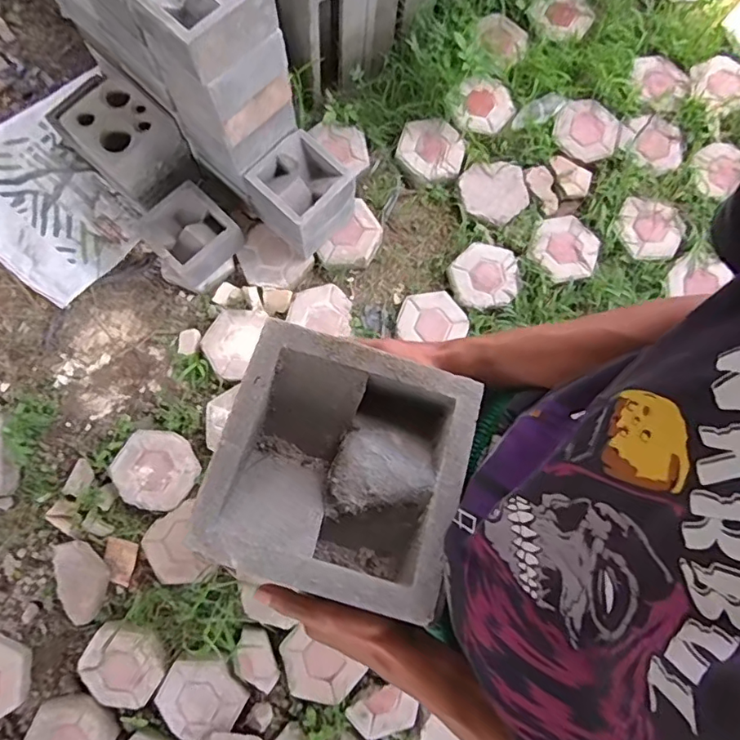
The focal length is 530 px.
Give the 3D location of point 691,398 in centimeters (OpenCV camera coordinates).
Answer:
(14.5, 1.3, 24.0)

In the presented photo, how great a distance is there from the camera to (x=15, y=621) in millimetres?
1326

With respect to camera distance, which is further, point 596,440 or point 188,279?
point 188,279

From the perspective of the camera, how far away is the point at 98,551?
1.334 m

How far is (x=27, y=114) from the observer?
147.5 cm

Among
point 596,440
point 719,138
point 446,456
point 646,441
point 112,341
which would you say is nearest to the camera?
point 646,441

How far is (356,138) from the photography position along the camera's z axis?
1.557 meters

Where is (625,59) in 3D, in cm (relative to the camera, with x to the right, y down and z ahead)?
(77.0, -93.8, 160.4)

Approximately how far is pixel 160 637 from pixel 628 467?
1353 millimetres

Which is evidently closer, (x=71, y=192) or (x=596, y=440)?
(x=596, y=440)

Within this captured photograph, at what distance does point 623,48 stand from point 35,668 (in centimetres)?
235.2

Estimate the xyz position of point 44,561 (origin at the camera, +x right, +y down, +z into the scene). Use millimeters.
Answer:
(-825, 485, 1347)

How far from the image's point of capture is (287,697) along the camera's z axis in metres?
1.291

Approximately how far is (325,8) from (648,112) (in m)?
1.010

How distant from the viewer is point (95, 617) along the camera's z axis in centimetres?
131.6

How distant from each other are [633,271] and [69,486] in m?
1.633

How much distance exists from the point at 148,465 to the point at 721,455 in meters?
1.313

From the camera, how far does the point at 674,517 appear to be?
0.761 feet

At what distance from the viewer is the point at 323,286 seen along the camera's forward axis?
1.470 meters

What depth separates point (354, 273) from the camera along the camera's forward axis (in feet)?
5.019

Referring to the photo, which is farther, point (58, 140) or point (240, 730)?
point (58, 140)

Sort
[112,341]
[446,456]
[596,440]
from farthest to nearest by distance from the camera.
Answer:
[112,341] > [446,456] > [596,440]

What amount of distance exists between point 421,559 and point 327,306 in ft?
3.637
